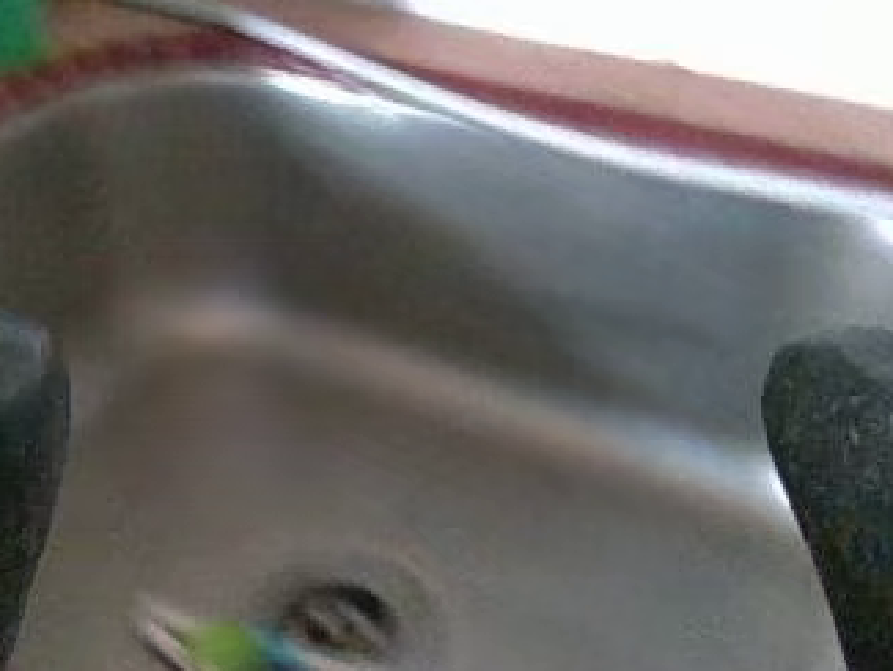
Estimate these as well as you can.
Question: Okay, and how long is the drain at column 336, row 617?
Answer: It's about 4.6 cm long.

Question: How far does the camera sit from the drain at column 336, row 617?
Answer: I'd say 43.2 cm.

